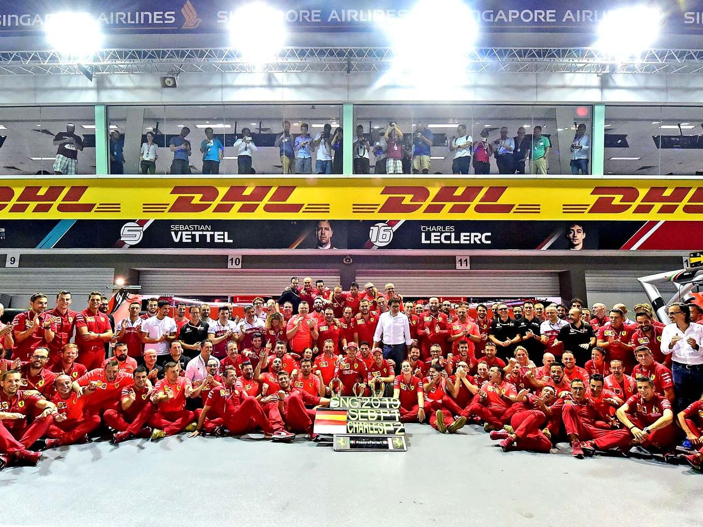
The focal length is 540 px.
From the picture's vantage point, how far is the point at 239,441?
6.82 m

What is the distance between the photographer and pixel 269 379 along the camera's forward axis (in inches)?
299

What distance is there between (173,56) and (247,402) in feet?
28.1

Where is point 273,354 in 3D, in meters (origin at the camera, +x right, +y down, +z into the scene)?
(-1.24, 1.45, 8.51)

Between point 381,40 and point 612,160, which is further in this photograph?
point 612,160

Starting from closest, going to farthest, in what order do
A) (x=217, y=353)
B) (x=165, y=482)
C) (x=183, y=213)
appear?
(x=165, y=482), (x=217, y=353), (x=183, y=213)

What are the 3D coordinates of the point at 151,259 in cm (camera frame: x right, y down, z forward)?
(-489, -9, 1302)

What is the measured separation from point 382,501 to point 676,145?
12488mm

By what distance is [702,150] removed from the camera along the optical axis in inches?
522

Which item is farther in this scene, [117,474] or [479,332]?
[479,332]

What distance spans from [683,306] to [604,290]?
6939 mm

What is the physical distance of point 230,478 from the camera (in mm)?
5348

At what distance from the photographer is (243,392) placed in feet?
24.1

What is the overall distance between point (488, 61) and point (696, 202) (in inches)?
235

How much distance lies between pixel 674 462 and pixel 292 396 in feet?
14.9

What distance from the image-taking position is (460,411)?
7855 millimetres

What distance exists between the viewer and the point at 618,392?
22.6 feet

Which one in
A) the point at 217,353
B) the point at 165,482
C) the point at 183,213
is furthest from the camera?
the point at 183,213

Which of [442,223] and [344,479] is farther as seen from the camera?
[442,223]

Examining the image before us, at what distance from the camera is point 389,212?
12.9 meters

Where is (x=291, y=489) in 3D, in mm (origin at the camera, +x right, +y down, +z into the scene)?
(-561, 2123, 5026)

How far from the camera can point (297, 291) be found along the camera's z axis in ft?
33.7

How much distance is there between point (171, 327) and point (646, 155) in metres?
11.6
